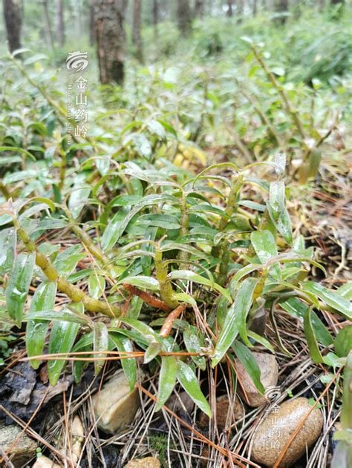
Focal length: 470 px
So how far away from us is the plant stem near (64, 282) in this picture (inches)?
12.4 inches.

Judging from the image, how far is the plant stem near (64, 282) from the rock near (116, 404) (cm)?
9.3 centimetres.

